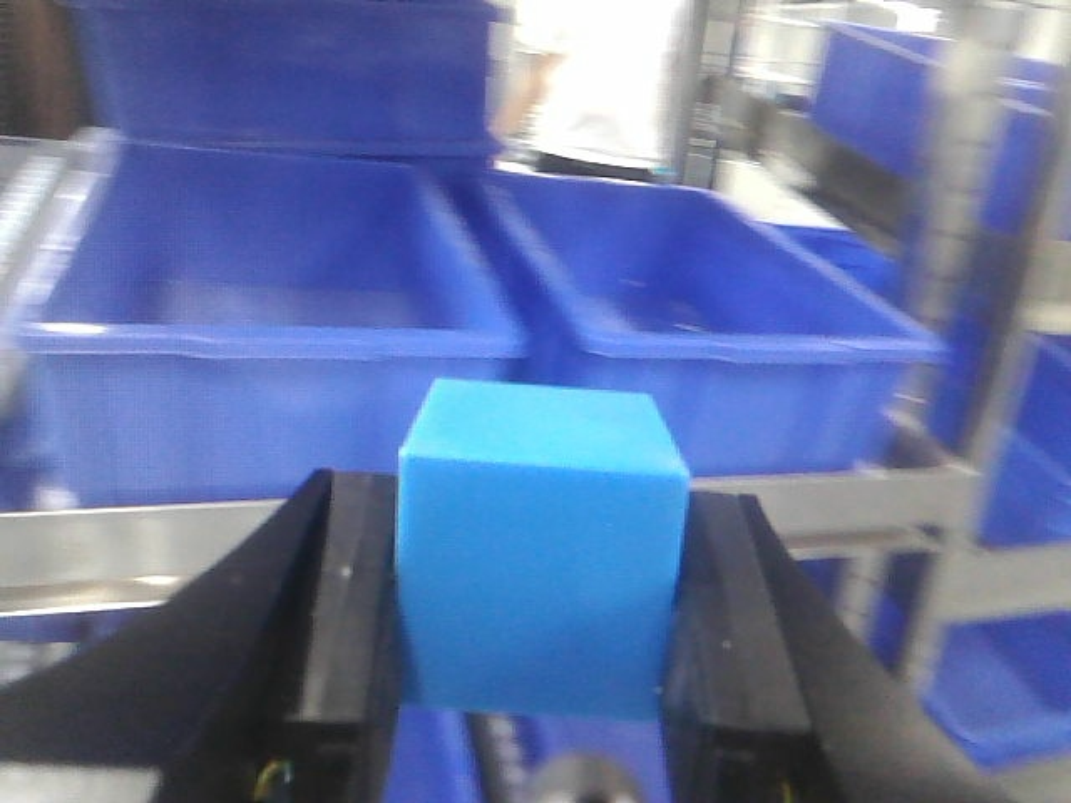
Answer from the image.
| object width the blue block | 0.035 m |
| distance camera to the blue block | 0.101 m |
